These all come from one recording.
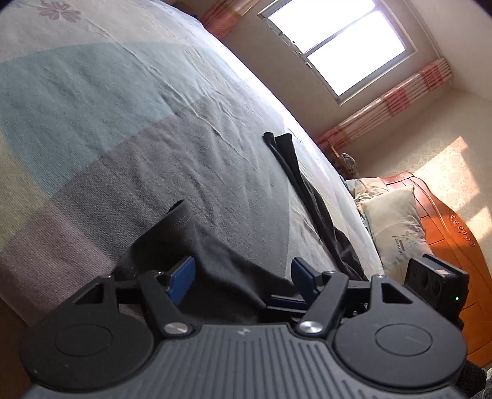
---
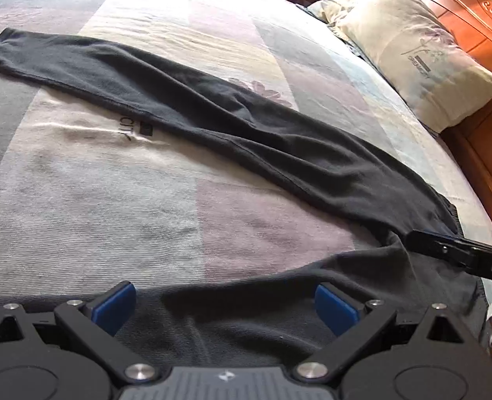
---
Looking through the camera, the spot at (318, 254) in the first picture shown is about 40.9 cm away.
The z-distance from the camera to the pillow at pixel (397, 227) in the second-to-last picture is 112.1 cm.
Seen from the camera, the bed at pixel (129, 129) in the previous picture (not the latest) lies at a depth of 20.4 cm.
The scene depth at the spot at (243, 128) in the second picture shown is 31.1 cm.
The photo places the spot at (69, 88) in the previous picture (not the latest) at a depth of 15.8 cm.
